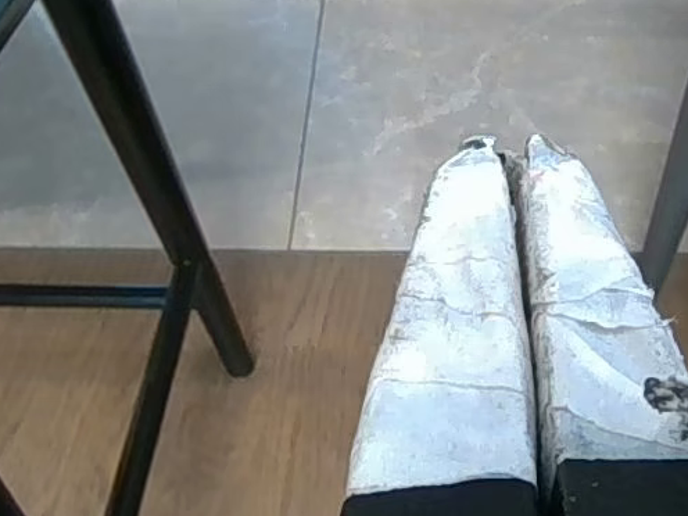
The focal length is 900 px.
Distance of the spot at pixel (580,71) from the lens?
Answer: 1215 mm
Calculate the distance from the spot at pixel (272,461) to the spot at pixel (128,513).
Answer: 248 mm
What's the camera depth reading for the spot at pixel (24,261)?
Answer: 1004 mm
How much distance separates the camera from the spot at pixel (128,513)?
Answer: 605 mm
